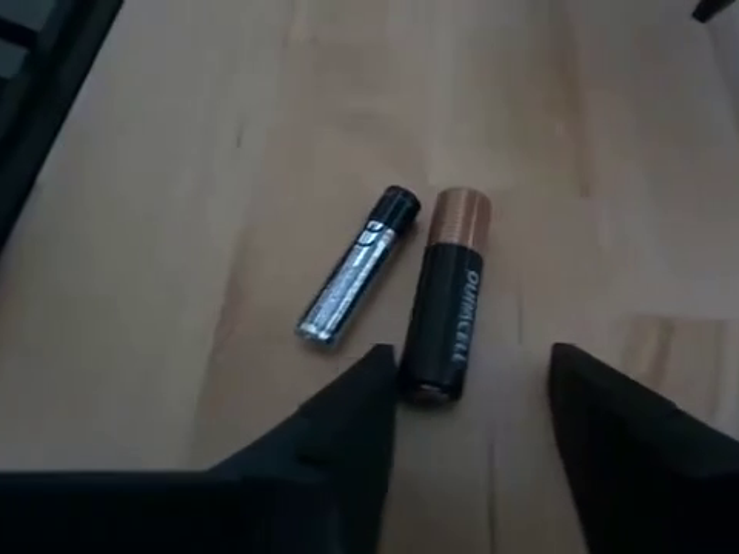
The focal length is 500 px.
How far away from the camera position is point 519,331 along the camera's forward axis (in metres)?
0.105

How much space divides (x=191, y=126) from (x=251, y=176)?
23 mm

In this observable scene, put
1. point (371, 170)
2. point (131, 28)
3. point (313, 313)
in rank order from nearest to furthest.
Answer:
point (313, 313), point (371, 170), point (131, 28)

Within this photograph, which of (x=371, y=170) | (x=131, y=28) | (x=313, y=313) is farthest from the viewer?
(x=131, y=28)

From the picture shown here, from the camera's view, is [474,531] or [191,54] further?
[191,54]

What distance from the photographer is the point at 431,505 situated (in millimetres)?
91

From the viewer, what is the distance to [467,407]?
98 millimetres

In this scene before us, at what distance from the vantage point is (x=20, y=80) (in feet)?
0.460

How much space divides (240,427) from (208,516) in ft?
0.209

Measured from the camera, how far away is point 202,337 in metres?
0.107

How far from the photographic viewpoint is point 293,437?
0.221 ft

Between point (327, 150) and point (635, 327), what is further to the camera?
point (327, 150)

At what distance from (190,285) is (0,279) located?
41mm

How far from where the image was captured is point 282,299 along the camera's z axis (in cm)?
11.0

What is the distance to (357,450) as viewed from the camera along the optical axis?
7.1 cm

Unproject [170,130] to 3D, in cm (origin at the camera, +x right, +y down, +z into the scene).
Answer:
(-5.1, -3.8, 13.3)

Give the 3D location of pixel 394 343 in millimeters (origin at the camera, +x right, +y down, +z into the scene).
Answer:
(5, 14, 105)

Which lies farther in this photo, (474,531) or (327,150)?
(327,150)

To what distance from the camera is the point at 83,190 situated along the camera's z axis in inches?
4.94

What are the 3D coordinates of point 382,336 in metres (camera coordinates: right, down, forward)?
(0.003, 0.012, 0.106)

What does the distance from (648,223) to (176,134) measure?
0.120 m

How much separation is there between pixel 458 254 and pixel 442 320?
0.015 meters
